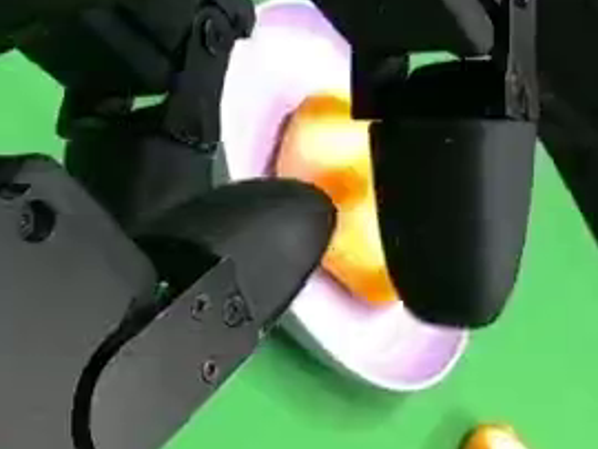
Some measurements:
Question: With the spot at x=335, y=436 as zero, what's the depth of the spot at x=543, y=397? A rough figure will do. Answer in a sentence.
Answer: The extra depth of the spot at x=543, y=397 over the spot at x=335, y=436 is 17cm.

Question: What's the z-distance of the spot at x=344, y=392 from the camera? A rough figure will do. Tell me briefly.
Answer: The spot at x=344, y=392 is at a depth of 39cm.

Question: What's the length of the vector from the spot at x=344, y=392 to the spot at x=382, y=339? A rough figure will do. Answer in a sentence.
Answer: As the crow flies, the spot at x=344, y=392 to the spot at x=382, y=339 is 4cm.

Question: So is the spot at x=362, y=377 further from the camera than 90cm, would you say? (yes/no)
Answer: no

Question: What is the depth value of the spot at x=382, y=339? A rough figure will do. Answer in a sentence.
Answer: Judging by eye, the spot at x=382, y=339 is 42cm from the camera.

